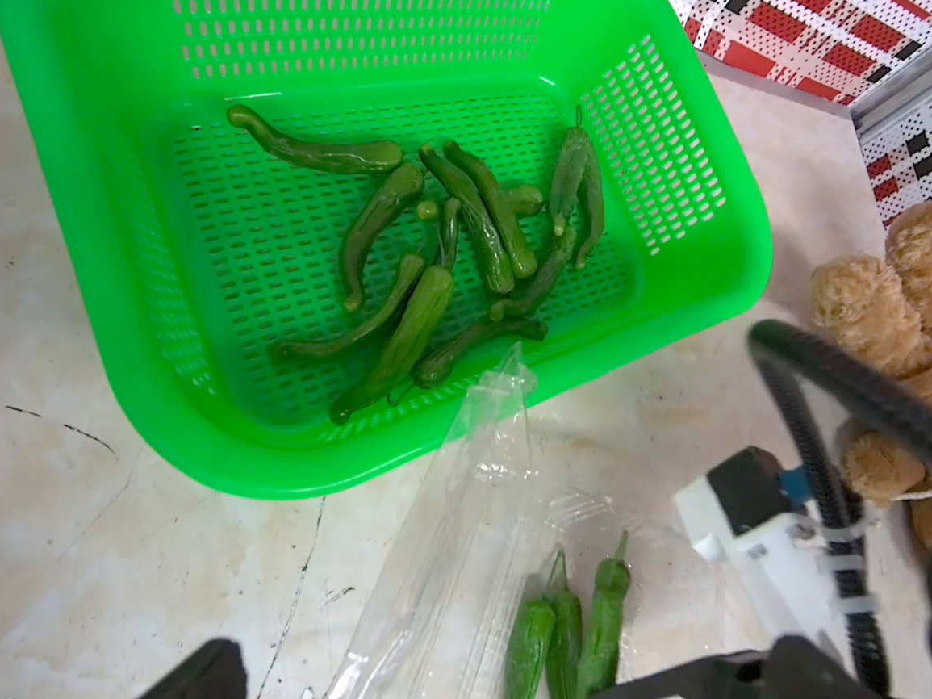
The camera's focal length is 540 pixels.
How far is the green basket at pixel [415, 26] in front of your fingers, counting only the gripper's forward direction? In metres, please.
0.348 m
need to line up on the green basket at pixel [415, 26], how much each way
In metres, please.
left by 0.056 m, up by 0.109 m
